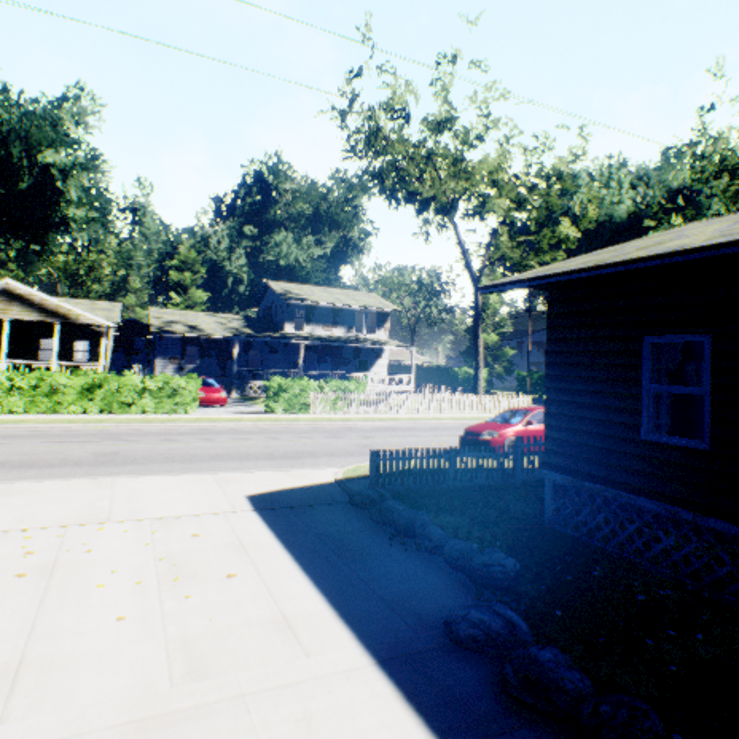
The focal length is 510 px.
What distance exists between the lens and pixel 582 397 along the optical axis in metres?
8.94

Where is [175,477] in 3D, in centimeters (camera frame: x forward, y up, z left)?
(1229, -249, 455)

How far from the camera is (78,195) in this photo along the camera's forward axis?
57642 millimetres

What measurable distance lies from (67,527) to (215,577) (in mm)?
3345

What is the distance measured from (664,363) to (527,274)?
4.31 metres

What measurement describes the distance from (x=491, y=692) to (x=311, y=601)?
2.43m

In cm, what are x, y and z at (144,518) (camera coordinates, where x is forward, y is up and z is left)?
(927, -260, 397)

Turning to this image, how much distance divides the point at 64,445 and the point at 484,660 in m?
14.8

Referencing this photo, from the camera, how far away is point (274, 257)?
59.2 metres

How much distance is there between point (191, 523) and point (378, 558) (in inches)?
136

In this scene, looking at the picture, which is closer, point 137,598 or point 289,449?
point 137,598

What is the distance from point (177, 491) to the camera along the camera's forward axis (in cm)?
1094

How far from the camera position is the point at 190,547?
26.4 feet

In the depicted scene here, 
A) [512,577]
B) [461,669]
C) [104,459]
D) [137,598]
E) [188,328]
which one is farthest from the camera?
[188,328]

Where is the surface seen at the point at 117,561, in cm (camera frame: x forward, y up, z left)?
(740, -266, 352)

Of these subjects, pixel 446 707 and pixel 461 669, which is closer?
pixel 446 707

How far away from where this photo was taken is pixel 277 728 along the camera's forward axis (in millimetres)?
4277

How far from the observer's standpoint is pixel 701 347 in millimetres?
11487

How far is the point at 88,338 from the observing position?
35846 millimetres

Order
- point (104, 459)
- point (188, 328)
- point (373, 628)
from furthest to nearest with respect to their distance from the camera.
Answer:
point (188, 328), point (104, 459), point (373, 628)

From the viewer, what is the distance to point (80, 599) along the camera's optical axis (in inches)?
246

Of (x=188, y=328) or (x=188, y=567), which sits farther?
(x=188, y=328)

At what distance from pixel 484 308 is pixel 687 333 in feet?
209
